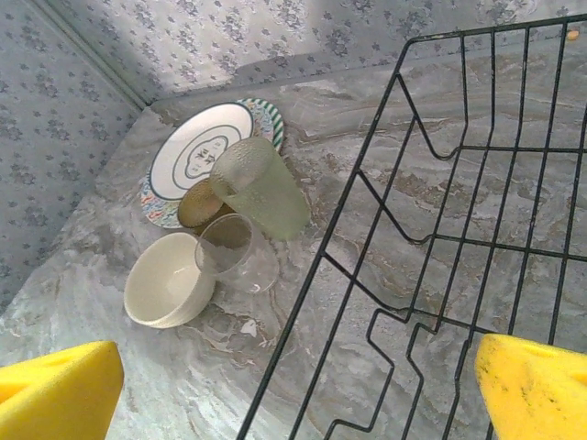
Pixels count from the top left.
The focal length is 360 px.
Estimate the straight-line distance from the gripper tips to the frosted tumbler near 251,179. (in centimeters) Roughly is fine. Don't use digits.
twenty-eight centimetres
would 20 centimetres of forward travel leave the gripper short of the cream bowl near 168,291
yes
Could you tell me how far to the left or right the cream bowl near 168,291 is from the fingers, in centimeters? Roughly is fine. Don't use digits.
left by sixteen centimetres
